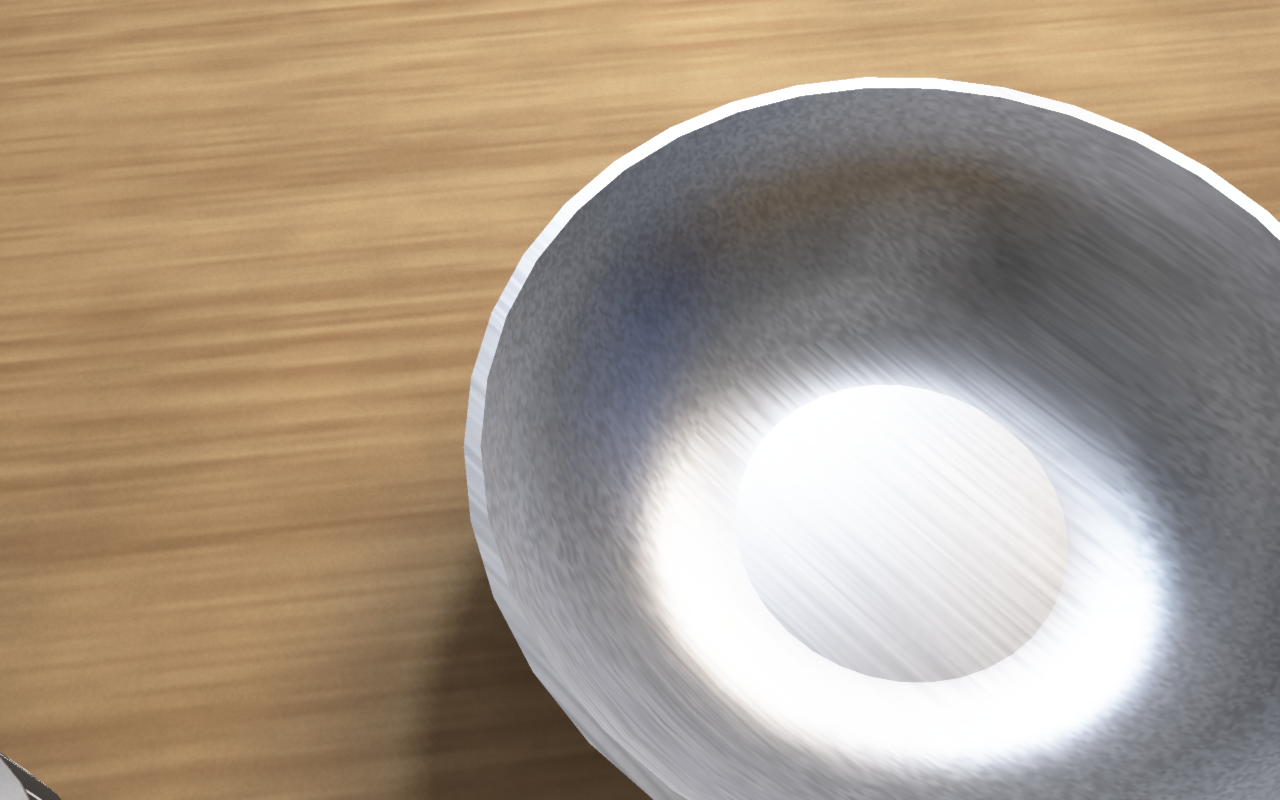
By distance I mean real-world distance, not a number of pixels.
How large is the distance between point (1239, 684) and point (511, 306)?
0.150 meters

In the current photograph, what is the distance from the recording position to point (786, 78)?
1.121ft

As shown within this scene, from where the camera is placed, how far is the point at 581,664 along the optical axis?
22.6 centimetres

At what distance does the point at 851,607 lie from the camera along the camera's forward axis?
0.259m

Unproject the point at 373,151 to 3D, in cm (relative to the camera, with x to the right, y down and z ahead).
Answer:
(-6.8, -6.3, 33.0)

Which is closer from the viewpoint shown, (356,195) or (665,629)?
(665,629)

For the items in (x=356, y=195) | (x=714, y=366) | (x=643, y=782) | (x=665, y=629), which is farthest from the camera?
(x=356, y=195)

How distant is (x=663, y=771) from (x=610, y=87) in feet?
0.633

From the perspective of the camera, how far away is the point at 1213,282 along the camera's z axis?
0.873 feet

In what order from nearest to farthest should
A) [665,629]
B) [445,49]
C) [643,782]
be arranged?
1. [643,782]
2. [665,629]
3. [445,49]

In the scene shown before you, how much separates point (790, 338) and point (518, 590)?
99 mm

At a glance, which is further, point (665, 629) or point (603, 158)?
point (603, 158)

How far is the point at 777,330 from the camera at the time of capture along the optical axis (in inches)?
11.40

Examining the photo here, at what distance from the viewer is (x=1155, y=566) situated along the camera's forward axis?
0.850 feet

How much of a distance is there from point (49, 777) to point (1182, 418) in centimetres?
23.6

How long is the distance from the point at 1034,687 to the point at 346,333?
6.61 inches

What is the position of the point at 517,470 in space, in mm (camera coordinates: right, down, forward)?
(-23, 13, 243)

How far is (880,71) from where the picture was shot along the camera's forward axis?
0.343m

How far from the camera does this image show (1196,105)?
0.335m

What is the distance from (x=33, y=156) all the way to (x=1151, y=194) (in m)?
0.268

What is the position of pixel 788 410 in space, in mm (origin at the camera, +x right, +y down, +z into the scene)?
(32, 2, 283)

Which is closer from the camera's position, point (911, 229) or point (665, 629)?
point (665, 629)

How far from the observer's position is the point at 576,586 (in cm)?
24.2
